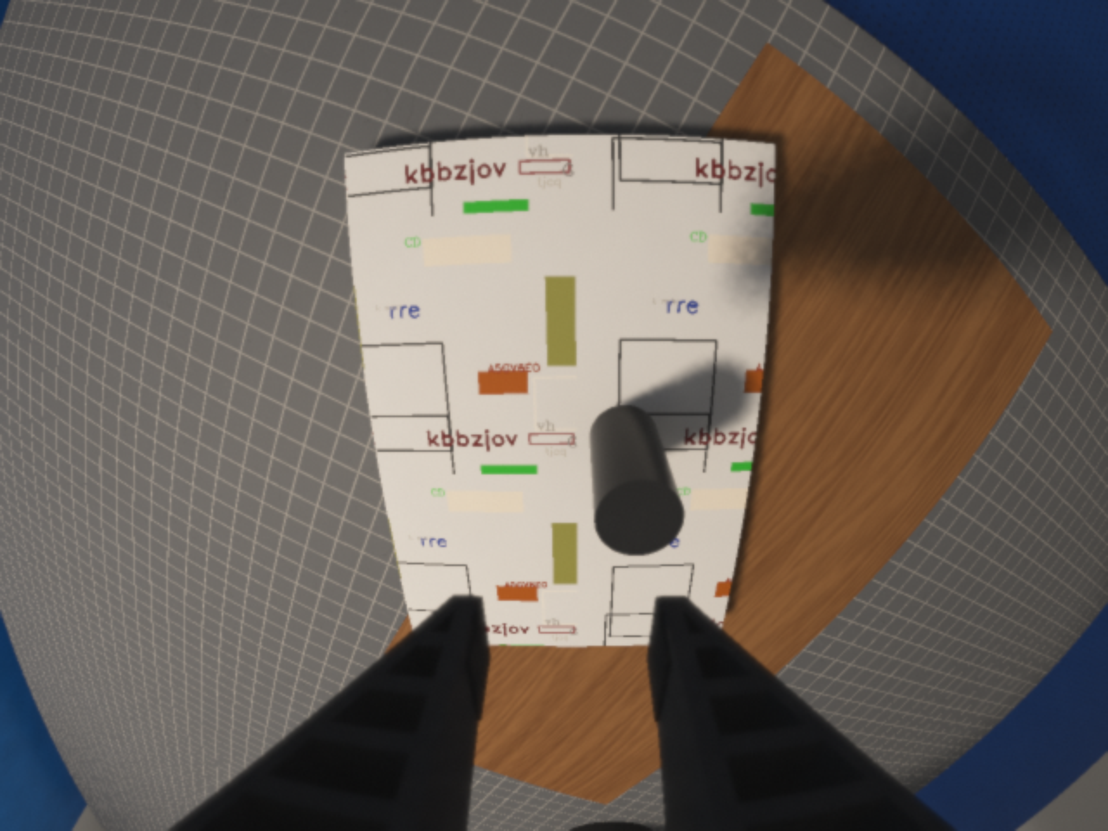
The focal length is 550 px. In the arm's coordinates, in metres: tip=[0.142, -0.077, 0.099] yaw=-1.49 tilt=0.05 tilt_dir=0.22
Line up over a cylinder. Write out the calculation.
Cylinder: at (632, 483)
Going straight down, the gripper lands at: (572, 384)
Gap right in the image ≈ 0.018 m
Gap up in the image ≈ -0.010 m
Image right, in the arm's axes = (cos(yaw), sin(yaw)) = (cos(-1.49), sin(-1.49)) = (0.081, -0.997)
Image up, in the arm's axes = (-sin(yaw), cos(yaw)) = (0.997, 0.081)
Move = gap right · image right + gap up · image up = 0.018 · (0.081, -0.997) + (-0.010) · (0.997, 0.081) = (-0.009, -0.019) m
Goal = tip + move = (0.142, -0.077) + (-0.009, -0.019) = (0.133, -0.096) m
Distance to move = √((-0.009)² + (-0.019)²) = 0.021 m
Already lined up (within 0.02 m)? 0.021 ≥ 0.02, so no
